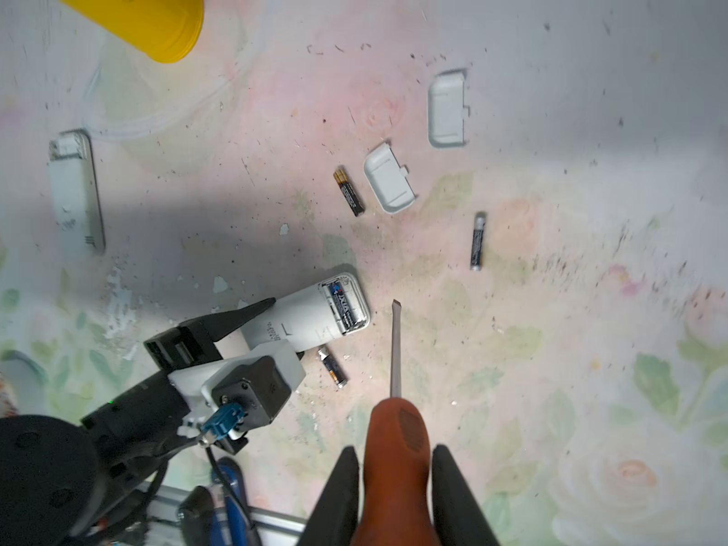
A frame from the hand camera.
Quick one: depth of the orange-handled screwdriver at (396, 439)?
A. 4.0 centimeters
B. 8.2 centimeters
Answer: B
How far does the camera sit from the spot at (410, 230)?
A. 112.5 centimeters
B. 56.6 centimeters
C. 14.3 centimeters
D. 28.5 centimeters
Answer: D
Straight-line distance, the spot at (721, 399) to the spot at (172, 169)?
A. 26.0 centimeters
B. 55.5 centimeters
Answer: B
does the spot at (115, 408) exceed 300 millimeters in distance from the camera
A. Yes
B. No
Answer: B
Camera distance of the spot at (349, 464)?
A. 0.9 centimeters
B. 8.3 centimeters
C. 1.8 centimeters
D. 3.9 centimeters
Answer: B
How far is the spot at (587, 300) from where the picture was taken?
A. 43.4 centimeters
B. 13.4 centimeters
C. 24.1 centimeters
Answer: C
